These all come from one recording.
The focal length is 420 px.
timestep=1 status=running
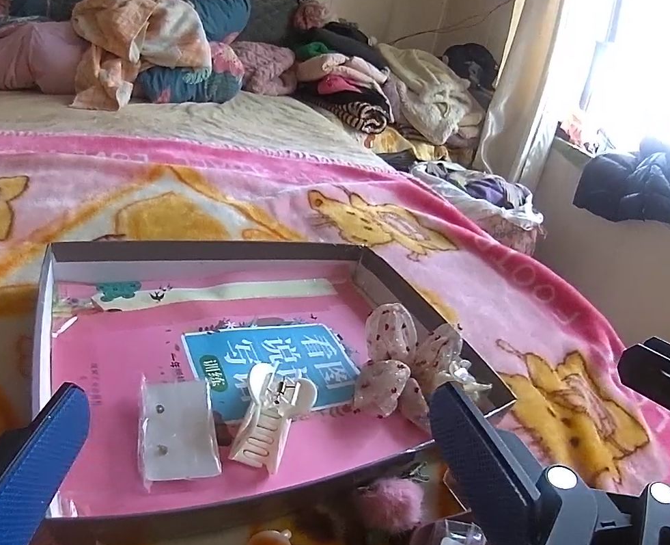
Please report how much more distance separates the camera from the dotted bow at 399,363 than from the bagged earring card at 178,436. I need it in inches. 3.4 in.
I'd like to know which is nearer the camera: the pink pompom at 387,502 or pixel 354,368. The pink pompom at 387,502.
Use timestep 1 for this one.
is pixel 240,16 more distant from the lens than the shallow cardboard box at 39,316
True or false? True.
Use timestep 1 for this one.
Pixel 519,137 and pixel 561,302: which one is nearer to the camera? Pixel 561,302.
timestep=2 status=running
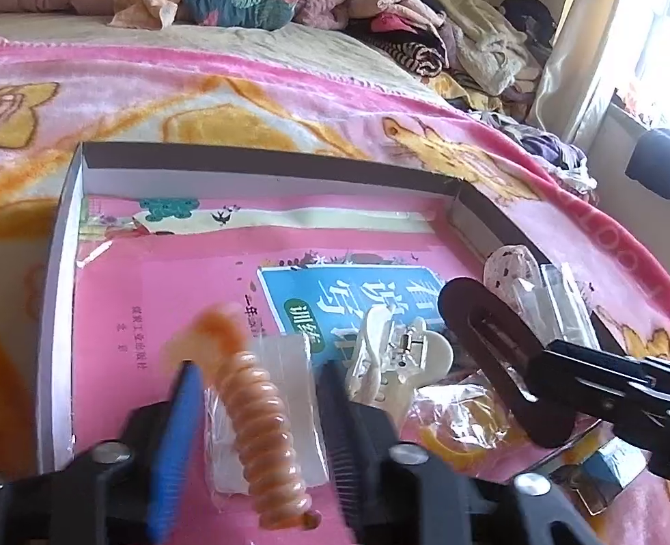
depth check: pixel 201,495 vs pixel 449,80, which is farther Pixel 449,80.
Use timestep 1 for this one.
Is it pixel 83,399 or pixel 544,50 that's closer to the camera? Pixel 83,399.
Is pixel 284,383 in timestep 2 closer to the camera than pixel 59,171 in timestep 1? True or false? True.
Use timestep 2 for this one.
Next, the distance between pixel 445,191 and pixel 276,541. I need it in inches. 11.8 in.
